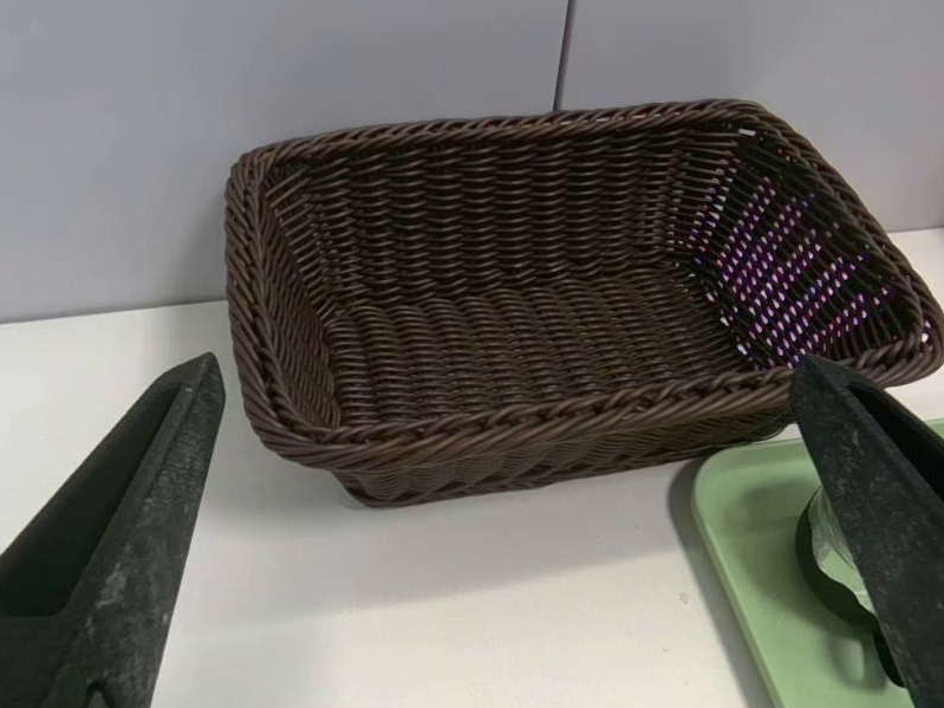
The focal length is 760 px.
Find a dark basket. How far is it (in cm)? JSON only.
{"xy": [516, 415], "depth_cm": 28.5}
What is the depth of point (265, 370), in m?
0.297
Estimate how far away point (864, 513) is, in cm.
10.0
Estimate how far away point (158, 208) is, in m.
0.407
